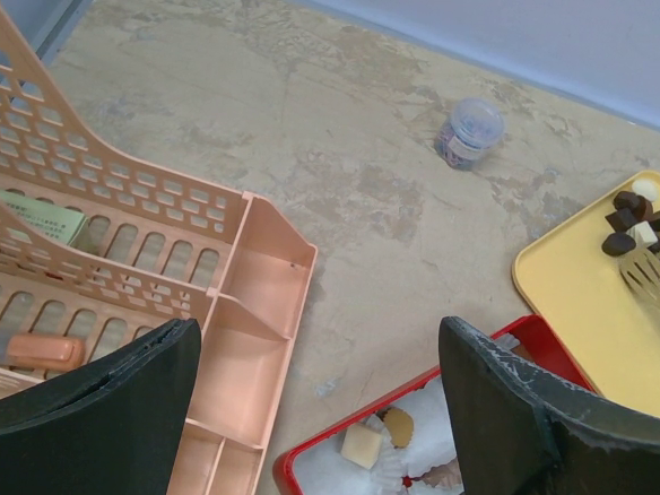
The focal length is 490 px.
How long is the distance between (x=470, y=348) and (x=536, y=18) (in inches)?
24.36

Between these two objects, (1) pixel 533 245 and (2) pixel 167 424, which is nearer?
(2) pixel 167 424

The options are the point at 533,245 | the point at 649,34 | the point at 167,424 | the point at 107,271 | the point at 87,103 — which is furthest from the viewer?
the point at 649,34

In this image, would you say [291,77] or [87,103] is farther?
[291,77]

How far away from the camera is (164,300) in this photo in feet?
1.143

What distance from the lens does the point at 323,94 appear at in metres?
0.542

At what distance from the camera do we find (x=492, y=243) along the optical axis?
0.505m

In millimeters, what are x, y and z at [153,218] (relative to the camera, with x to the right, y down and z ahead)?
(-150, -24, 416)

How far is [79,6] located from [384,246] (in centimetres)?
41.2

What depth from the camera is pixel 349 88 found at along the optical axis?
55.6cm

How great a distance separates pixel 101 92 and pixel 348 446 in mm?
396

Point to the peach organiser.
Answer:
(253, 311)

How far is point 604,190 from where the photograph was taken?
586 mm

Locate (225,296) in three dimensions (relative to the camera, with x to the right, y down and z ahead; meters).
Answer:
(-0.068, 0.032, 0.319)

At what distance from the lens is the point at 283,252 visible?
0.423 m

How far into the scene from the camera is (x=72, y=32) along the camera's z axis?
19.54 inches

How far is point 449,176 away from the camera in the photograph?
53.2 centimetres

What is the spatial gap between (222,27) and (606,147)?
1.656 ft
